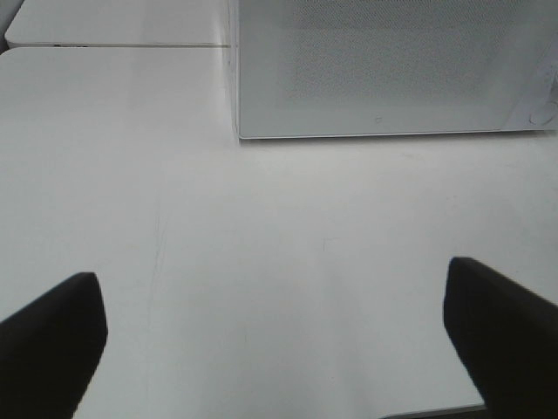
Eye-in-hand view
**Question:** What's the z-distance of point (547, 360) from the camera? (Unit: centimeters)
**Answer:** About 8.1 cm.

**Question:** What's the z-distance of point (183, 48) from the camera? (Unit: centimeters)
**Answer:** About 70.0 cm.

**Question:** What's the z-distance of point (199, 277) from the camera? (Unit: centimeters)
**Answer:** About 41.8 cm.

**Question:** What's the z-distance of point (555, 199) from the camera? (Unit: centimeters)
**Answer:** About 51.2 cm.

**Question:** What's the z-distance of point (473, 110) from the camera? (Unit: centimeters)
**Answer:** About 54.2 cm.

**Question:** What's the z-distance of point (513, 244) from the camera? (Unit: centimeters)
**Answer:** About 46.4 cm.

